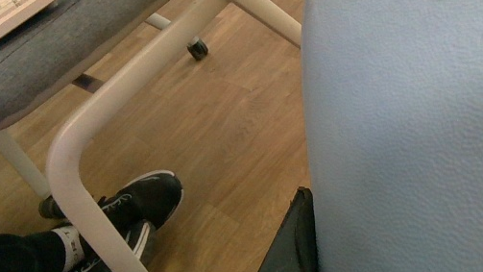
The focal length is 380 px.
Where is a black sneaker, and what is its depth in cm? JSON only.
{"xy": [144, 197], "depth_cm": 65.1}
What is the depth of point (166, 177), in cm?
69.8
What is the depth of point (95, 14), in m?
0.393
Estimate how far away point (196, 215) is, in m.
0.701
